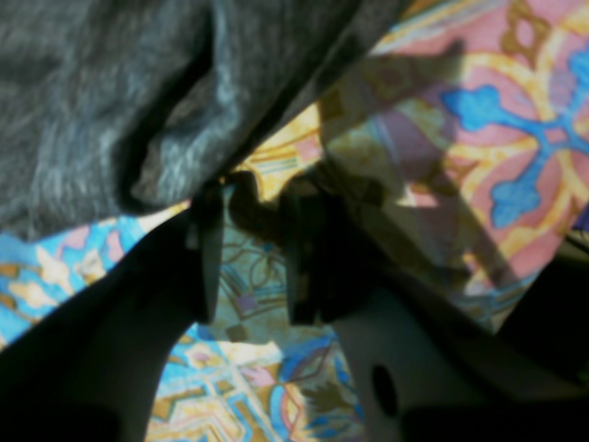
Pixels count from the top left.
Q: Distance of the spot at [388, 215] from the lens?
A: 119 millimetres
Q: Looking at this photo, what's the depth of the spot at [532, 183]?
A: 116 millimetres
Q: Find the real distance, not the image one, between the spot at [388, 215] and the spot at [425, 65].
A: 48 millimetres
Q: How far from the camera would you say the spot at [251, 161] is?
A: 114 millimetres
